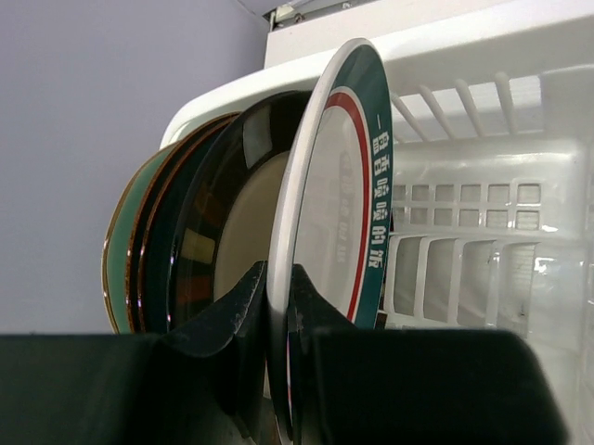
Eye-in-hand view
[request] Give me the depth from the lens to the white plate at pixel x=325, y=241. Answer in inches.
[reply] ~8.5in
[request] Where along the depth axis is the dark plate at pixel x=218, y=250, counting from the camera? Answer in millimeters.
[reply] ~176mm
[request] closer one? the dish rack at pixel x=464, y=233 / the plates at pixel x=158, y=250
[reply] The plates
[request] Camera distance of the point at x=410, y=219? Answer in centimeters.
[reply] ~31.3cm
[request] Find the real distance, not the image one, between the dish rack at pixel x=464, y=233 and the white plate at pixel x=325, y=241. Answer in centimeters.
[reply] ~13.6cm
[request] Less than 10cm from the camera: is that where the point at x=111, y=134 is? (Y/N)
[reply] N
